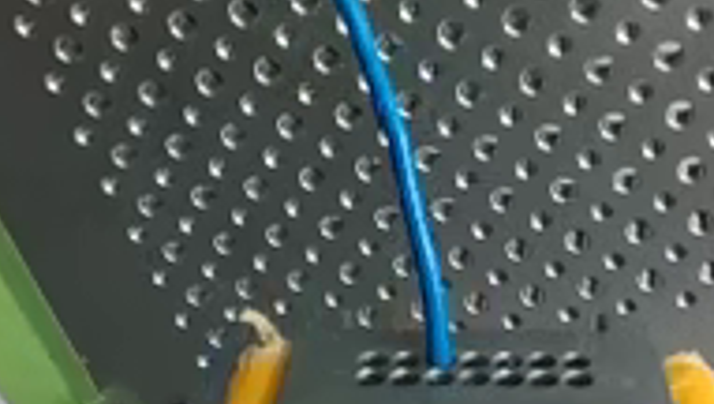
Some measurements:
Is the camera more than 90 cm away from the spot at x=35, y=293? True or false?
False.
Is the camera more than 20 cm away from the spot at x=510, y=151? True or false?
True.
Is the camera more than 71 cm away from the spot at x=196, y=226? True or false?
False.
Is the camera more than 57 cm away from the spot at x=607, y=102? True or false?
False.
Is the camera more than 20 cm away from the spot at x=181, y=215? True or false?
True.
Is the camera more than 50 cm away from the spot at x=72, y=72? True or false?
False.
